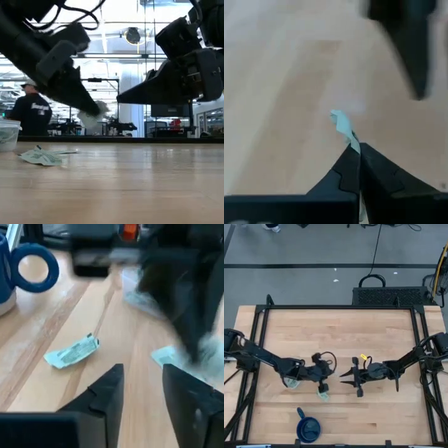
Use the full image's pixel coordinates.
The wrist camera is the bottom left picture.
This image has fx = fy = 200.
The distance from the fingertips to the handle located at (52, 272) is 225 millimetres.
